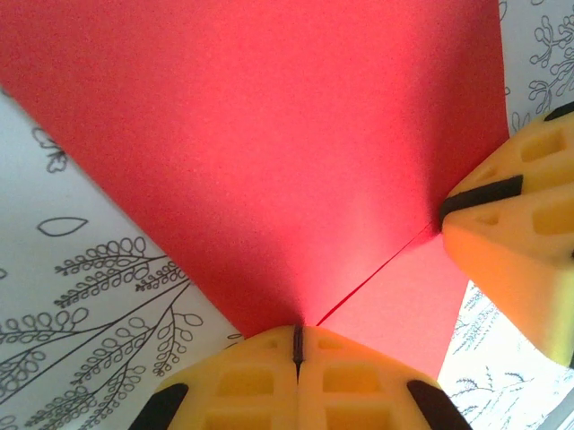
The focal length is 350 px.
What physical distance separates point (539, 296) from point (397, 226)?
3.6 cm

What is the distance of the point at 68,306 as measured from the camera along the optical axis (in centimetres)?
6.4

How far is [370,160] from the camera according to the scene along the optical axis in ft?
0.281

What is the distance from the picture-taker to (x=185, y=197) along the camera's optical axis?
67mm

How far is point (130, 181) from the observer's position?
0.203ft

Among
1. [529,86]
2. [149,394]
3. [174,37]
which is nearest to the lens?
[174,37]

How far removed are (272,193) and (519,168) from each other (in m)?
0.067

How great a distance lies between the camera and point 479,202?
0.317ft

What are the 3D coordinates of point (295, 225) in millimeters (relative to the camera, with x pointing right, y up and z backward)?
(1, -2, -82)

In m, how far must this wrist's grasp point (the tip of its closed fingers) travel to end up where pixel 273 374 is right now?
0.028

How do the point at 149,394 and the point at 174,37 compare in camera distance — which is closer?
the point at 174,37

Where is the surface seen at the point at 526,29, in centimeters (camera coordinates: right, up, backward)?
(6.5, 5.2, -9.6)

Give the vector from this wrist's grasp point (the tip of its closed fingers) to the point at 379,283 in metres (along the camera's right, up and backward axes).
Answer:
(0.024, 0.014, -0.009)

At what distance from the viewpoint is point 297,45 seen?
0.222 ft

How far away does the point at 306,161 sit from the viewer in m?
0.077

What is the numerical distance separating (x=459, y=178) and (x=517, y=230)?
3.0 centimetres

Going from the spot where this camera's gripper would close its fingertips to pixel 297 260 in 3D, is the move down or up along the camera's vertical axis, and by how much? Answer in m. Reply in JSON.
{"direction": "up", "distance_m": 0.023}

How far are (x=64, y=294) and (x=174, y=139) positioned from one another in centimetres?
3.5

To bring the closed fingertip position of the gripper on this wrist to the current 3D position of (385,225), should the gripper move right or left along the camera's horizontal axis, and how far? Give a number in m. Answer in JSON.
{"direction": "right", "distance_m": 0.024}

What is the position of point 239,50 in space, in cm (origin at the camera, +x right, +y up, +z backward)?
(-0.9, 3.0, -6.3)

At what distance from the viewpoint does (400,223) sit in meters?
0.098

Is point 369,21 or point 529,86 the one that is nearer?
point 369,21

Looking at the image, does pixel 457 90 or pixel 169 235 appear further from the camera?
pixel 457 90

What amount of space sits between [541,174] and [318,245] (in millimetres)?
58

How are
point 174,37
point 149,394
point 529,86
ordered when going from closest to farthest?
1. point 174,37
2. point 149,394
3. point 529,86

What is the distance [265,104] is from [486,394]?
177mm

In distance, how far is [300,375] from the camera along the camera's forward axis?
0.065 metres
